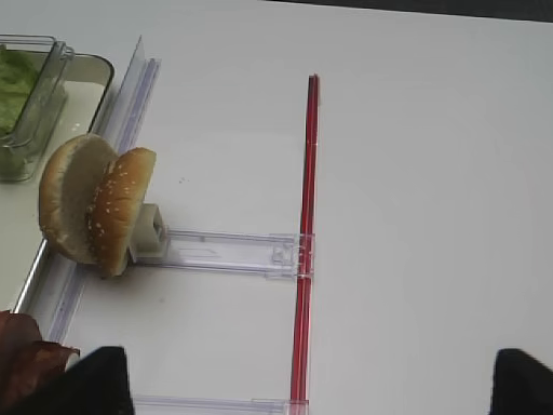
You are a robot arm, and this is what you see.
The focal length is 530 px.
Ignoring left-right and up-down, how far ahead of the fingers along the gripper's axis is the red strip?

21.1 centimetres

Tell me the along-axis distance from the gripper's tips to the seeded bun seen at (x=116, y=208).

21.4 centimetres

L/R offset to the red strip from the tips?

0.6 centimetres to the left

Camera view: the seeded bun seen at (x=116, y=208) left or right of the gripper?

left

